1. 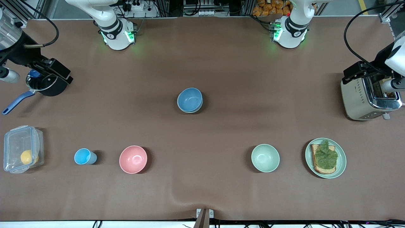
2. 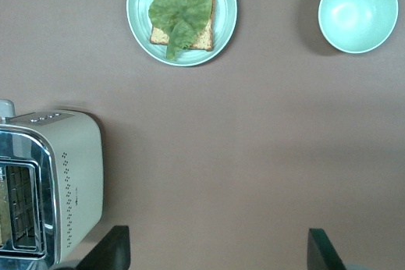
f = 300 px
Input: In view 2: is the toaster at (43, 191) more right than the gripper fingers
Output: No.
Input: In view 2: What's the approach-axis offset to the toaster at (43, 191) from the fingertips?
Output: Around 28 centimeters.
